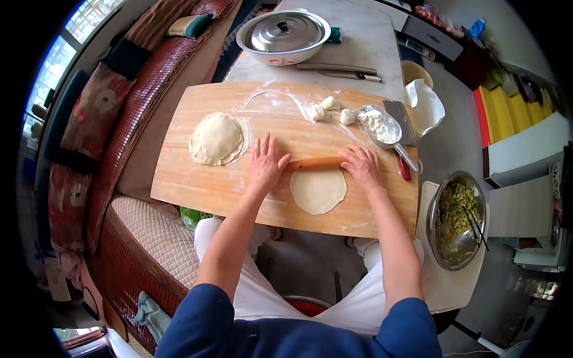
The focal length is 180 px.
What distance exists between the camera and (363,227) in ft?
1.626

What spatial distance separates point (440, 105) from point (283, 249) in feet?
3.439

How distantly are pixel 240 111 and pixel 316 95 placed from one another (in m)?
0.270

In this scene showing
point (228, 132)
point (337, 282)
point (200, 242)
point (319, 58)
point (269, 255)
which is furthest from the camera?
point (269, 255)

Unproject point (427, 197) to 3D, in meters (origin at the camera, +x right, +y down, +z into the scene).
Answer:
(0.463, 0.036, 0.530)

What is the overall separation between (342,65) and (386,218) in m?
0.608

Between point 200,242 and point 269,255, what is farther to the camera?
point 269,255

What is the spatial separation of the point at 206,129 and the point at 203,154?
0.085m

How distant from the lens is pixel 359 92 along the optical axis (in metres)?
0.575

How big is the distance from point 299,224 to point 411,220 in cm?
35.0

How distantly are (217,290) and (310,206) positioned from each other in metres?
0.335

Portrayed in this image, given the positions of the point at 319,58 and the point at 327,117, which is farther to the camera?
the point at 319,58

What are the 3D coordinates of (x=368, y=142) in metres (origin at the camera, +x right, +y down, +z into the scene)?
(0.229, -0.141, 0.543)

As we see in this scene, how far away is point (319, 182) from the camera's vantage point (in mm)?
516

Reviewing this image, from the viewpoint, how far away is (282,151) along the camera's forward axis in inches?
21.11

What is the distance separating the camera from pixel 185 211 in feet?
2.539

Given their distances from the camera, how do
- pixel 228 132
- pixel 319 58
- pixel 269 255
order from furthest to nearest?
1. pixel 269 255
2. pixel 319 58
3. pixel 228 132

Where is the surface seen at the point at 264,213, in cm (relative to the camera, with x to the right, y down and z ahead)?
(-9.1, 7.4, 50.9)

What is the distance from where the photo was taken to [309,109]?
566mm

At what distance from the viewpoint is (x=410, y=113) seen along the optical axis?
55.6cm

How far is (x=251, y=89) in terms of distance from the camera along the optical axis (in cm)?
58.9

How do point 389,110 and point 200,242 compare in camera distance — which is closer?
point 200,242

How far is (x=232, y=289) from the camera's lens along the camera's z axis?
0.985 ft
